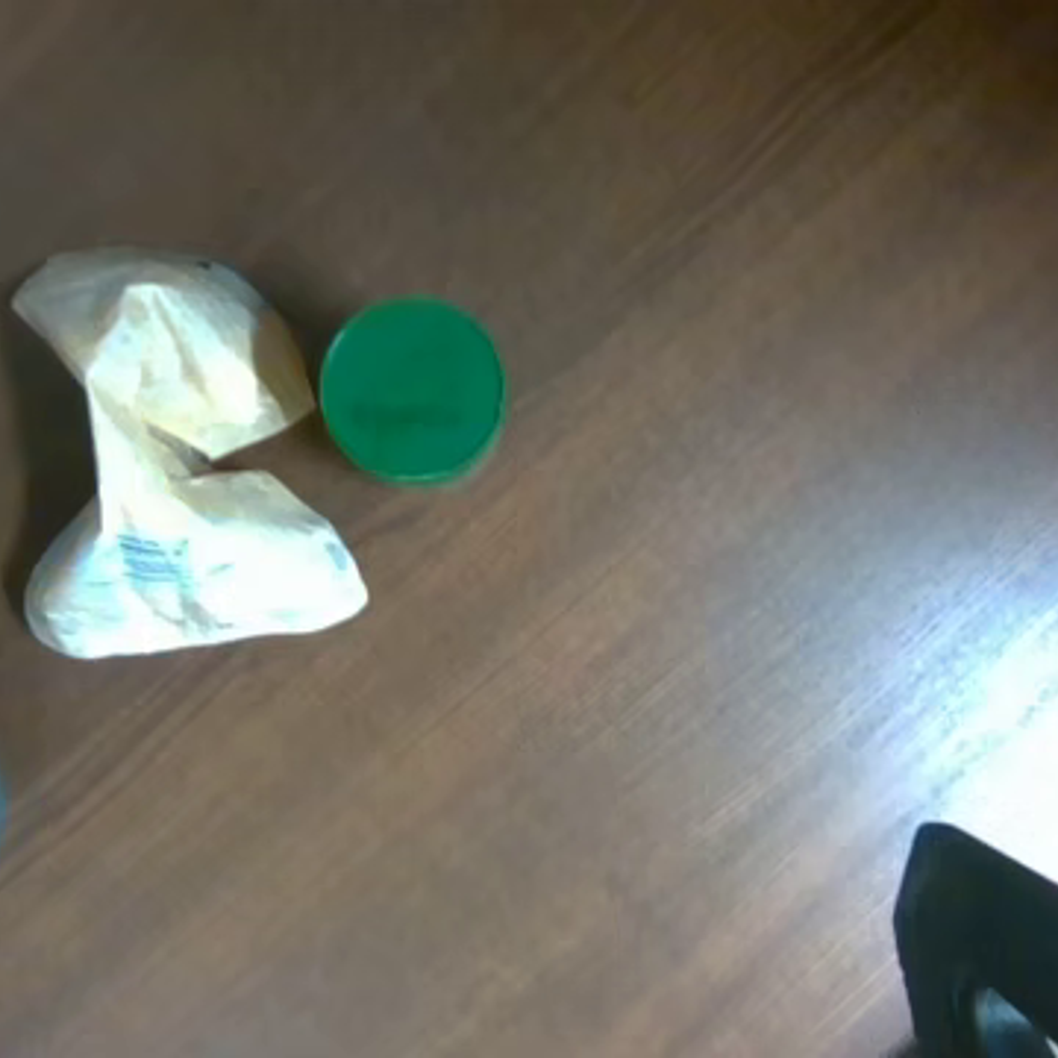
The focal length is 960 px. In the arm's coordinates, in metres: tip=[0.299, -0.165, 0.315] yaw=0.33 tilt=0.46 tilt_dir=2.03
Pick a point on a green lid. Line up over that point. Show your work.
Green lid: at (412, 389)
Going straight down, the gripper lands at: (466, 623)
Gap right in the image ≈ -0.018 m
Gap up in the image ≈ 0.090 m
Image right, in the arm's axes = (cos(yaw), sin(yaw)) = (cos(0.33), sin(0.33)) = (0.946, 0.324)
Image up, in the arm's axes = (-sin(yaw), cos(yaw)) = (-0.324, 0.946)
Move = gap right · image right + gap up · image up = -0.018 · (0.946, 0.324) + 0.090 · (-0.324, 0.946) = (-0.046, 0.079) m
Goal = tip + move = (0.299, -0.165) + (-0.046, 0.079) = (0.253, -0.086) m
Length of the move = √((-0.046)² + 0.079²) = 0.091 m
Lined up before the move (within 0.02 m)? 0.091 ≥ 0.02, so no
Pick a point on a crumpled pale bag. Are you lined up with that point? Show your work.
Crumpled pale bag: at (174, 474)
Going straight down, the gripper lands at: (466, 623)
Gap right in the image ≈ -0.112 m
Gap up in the image ≈ 0.062 m
Image right, in the arm's axes = (cos(yaw), sin(yaw)) = (cos(0.33), sin(0.33)) = (0.946, 0.324)
Image up, in the arm's axes = (-sin(yaw), cos(yaw)) = (-0.324, 0.946)
Move = gap right · image right + gap up · image up = -0.112 · (0.946, 0.324) + 0.062 · (-0.324, 0.946) = (-0.126, 0.022) m
Goal = tip + move = (0.299, -0.165) + (-0.126, 0.022) = (0.173, -0.143) m
Length of the move = √((-0.126)² + 0.022²) = 0.128 m
Lined up (within 0.02 m)? 0.128 ≥ 0.02, so no
